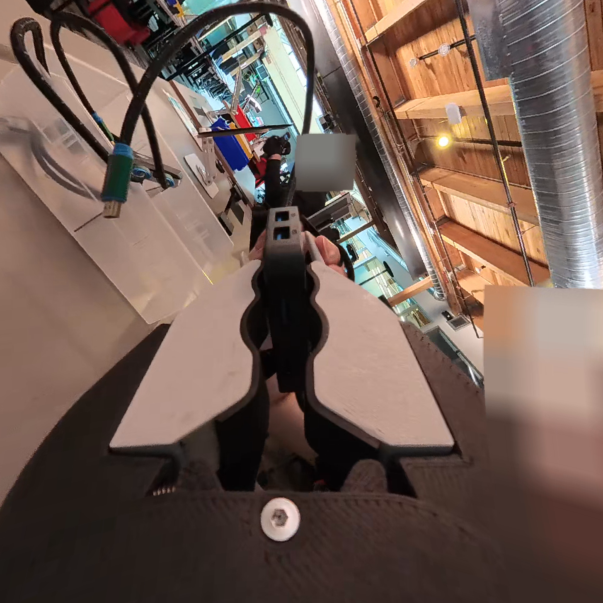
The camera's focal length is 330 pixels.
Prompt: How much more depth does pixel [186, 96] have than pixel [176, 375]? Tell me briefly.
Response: Roughly 1.67 meters farther from the camera.

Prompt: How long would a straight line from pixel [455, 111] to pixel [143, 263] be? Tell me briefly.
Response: roughly 4.57 meters

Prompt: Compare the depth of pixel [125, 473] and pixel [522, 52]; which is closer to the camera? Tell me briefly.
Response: Pixel [125, 473] is the nearer one.

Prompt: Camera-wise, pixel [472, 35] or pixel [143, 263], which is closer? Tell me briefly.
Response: Pixel [143, 263] is nearer the lens.

